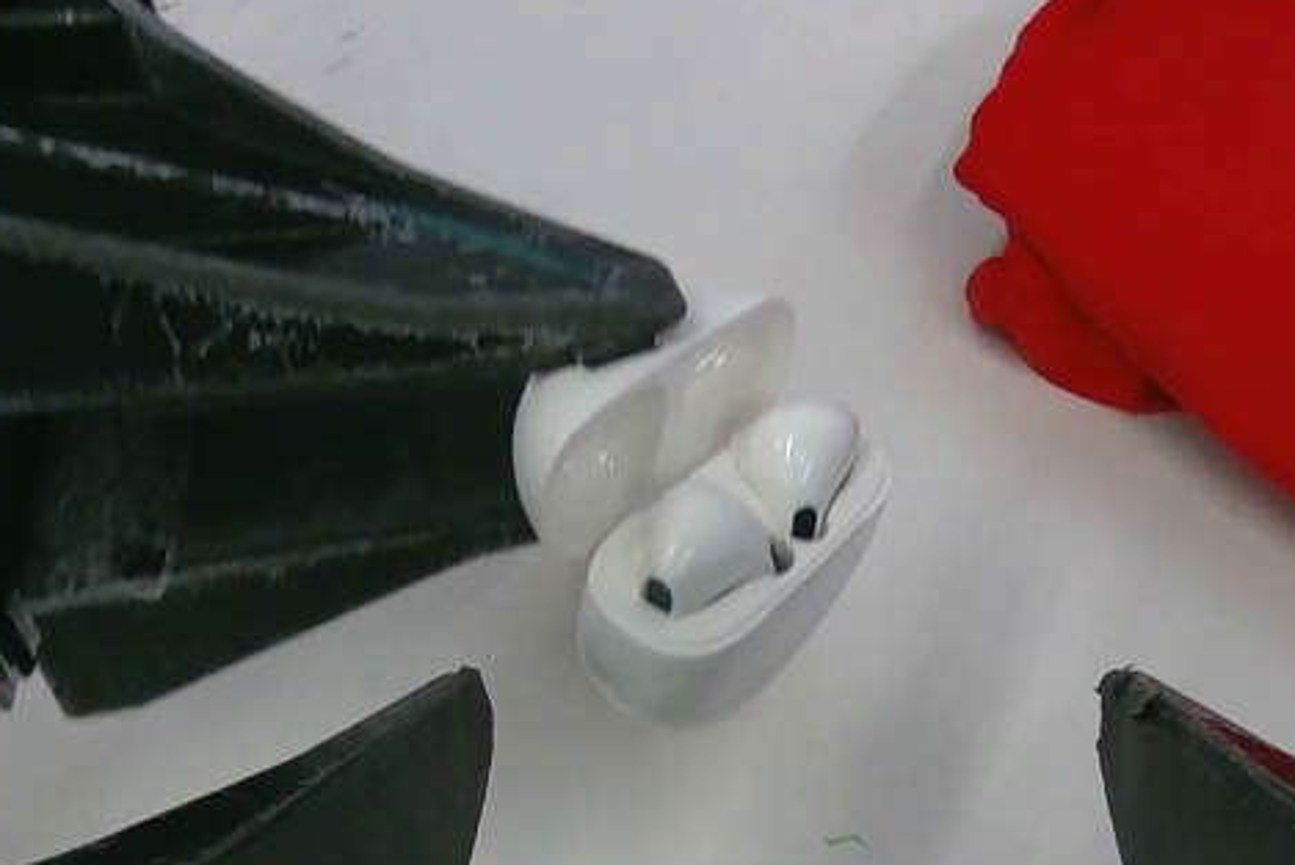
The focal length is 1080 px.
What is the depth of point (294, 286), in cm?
10.1
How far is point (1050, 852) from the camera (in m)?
0.273
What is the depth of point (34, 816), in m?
0.243
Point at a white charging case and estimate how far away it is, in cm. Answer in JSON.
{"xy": [606, 435], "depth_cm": 11.9}
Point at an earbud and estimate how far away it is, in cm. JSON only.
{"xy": [796, 454], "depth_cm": 12.5}
